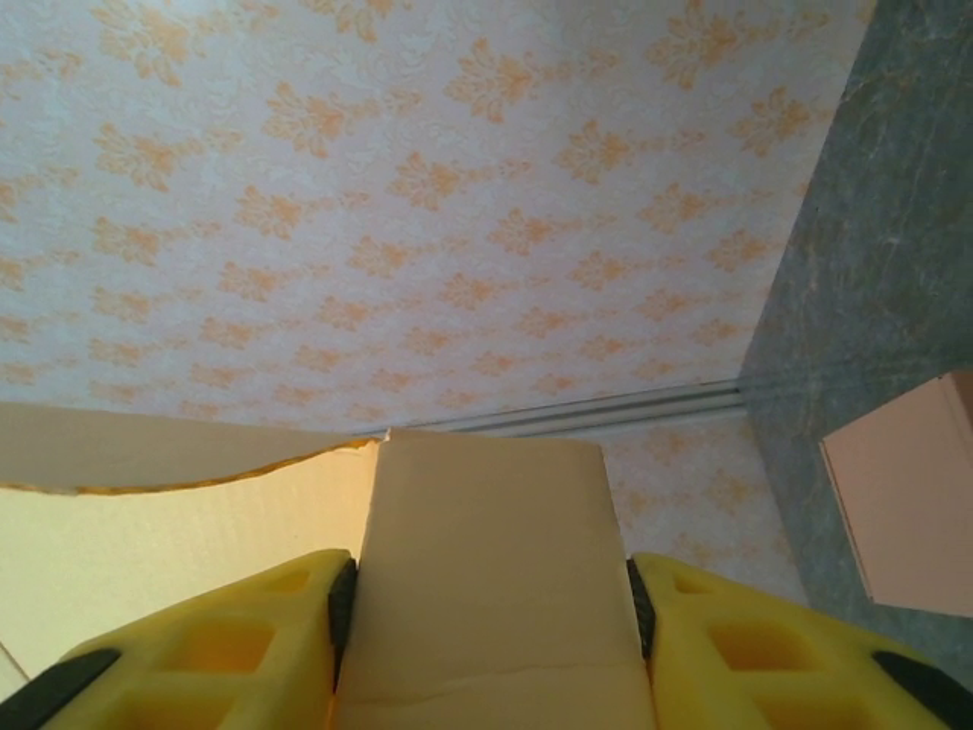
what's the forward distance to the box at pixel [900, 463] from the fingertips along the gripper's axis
17.9 centimetres

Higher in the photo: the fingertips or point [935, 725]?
the fingertips

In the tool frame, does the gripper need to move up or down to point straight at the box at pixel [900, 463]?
down

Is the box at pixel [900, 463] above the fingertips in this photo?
yes

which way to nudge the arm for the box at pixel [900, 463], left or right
right

